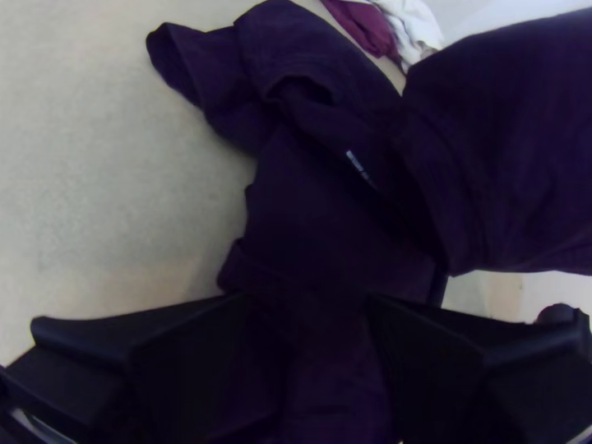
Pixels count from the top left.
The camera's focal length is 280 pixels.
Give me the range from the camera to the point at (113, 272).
11 cm.
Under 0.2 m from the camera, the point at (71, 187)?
Yes.
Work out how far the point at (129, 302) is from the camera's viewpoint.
11 cm.
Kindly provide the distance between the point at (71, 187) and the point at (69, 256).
3 cm.
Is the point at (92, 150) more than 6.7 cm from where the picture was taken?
Yes.
